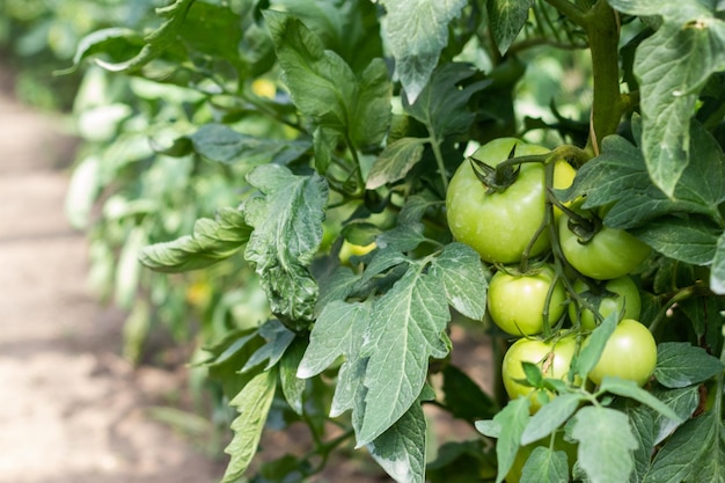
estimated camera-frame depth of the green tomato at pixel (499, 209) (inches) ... 28.5
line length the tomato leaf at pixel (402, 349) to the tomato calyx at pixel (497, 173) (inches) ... 4.6
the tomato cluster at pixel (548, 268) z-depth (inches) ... 28.7
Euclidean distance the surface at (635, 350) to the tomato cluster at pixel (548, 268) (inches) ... 3.1
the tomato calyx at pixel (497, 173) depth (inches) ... 28.6
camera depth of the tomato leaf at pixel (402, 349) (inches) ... 27.4
